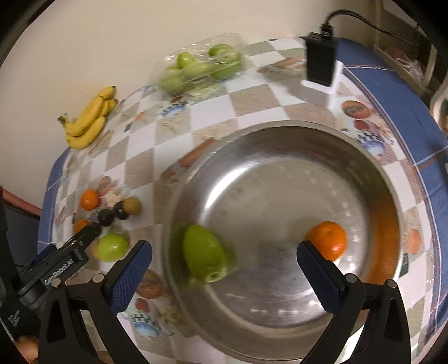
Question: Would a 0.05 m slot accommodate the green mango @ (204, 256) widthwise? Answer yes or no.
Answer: yes

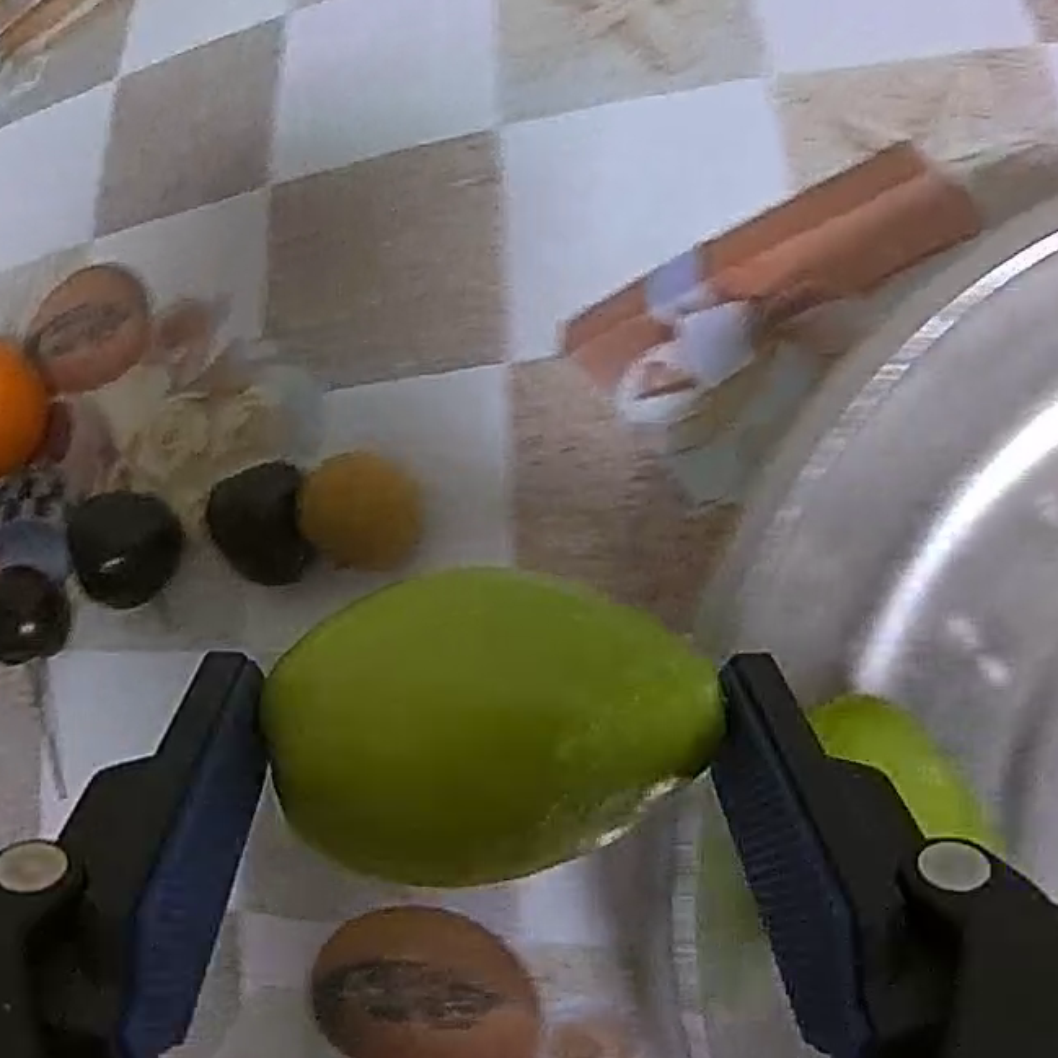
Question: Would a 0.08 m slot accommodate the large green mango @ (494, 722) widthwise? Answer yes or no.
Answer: yes

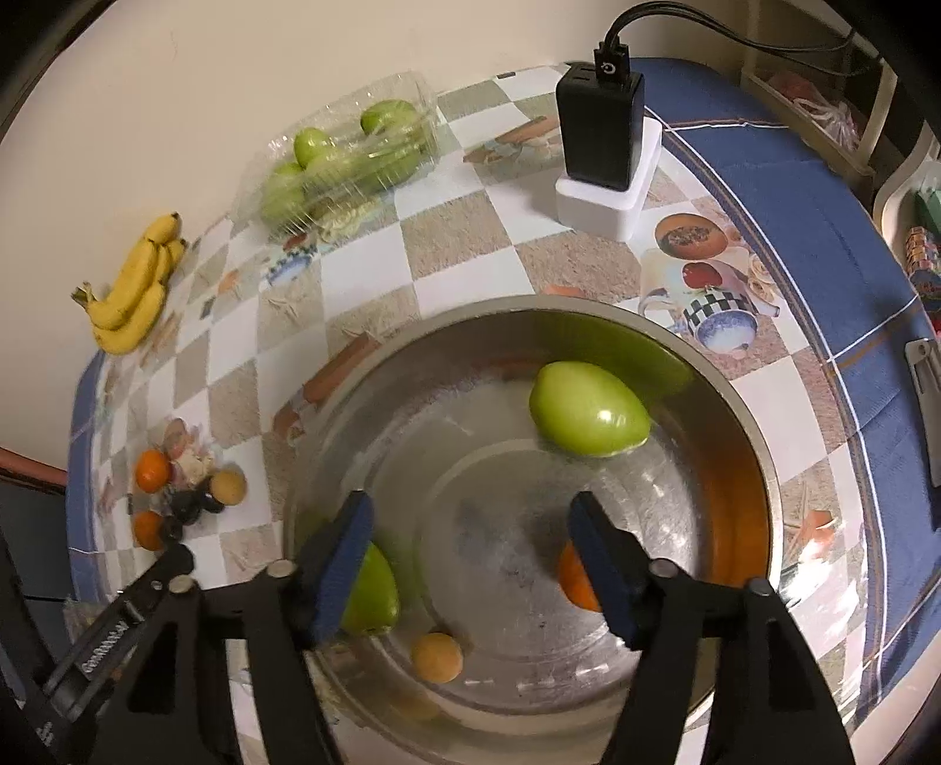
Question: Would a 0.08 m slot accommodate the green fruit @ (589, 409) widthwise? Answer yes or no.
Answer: yes

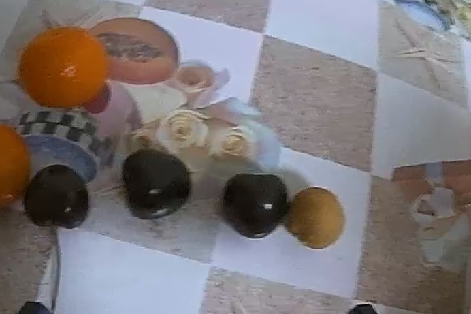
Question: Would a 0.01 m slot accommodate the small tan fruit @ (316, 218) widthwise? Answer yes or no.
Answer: no

